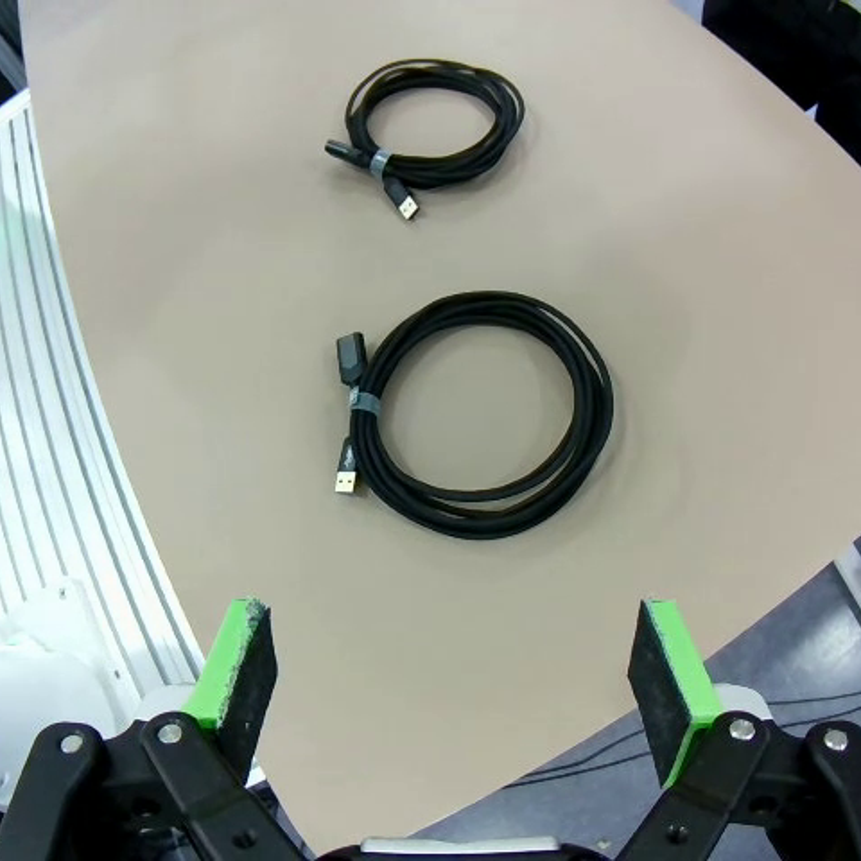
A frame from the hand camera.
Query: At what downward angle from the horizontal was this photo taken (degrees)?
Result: About 71 degrees.
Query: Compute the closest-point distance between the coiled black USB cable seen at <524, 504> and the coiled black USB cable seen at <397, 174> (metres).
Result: About 0.08 m.
